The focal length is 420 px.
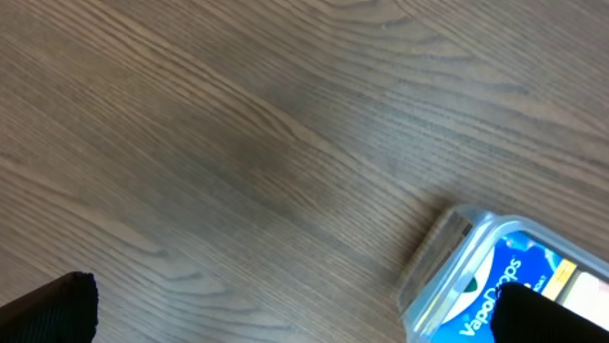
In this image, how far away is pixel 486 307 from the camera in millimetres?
337

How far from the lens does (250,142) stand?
14.08 inches

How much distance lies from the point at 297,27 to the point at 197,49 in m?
0.087

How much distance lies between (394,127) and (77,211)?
292 millimetres

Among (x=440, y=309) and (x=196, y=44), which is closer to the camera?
(x=440, y=309)

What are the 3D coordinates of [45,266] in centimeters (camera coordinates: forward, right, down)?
(37.8, -23.9, 8.8)

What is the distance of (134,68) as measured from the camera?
35.2 cm

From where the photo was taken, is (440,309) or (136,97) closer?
(440,309)

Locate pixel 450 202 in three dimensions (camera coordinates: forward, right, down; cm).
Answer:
(36.1, 12.5, 2.7)

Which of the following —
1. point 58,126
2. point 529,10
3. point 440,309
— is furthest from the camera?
point 58,126

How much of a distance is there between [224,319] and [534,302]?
336 millimetres

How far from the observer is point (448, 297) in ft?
0.900

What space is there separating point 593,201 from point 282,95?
27.8 cm

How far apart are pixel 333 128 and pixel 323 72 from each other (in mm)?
48

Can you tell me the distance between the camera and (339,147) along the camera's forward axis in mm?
356

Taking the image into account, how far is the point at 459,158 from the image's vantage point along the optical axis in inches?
13.97

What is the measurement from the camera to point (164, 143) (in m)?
0.360

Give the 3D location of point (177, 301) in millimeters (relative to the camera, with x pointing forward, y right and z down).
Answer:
(379, -116, 118)

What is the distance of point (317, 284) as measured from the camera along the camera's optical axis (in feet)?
1.226

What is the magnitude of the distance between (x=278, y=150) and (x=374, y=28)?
0.426ft

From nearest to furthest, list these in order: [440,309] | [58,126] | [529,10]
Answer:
1. [440,309]
2. [529,10]
3. [58,126]

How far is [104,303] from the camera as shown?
382mm

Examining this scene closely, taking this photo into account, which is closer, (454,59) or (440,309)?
(440,309)
